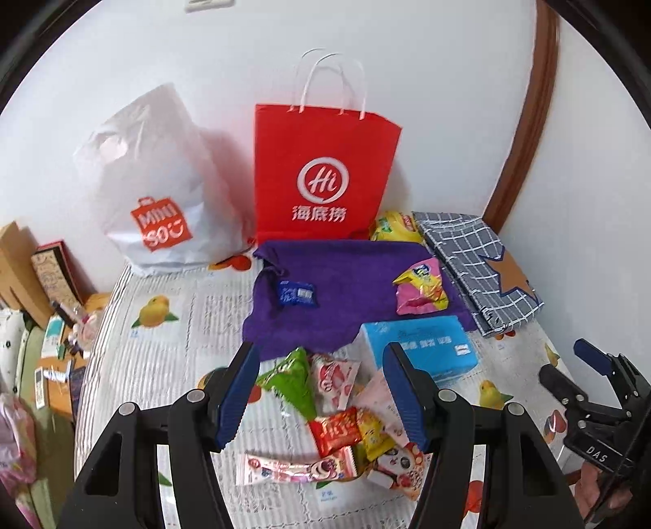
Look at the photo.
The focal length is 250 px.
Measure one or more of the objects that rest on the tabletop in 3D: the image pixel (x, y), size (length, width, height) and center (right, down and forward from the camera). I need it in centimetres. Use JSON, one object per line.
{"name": "pink snack bar", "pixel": [251, 469], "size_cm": [12.4, 3.5, 2.5], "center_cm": [-2.8, 20.6, 18.9]}
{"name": "green snack bag", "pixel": [289, 380], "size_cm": [6.8, 6.5, 5.7], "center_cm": [-2.7, 13.2, 25.5]}

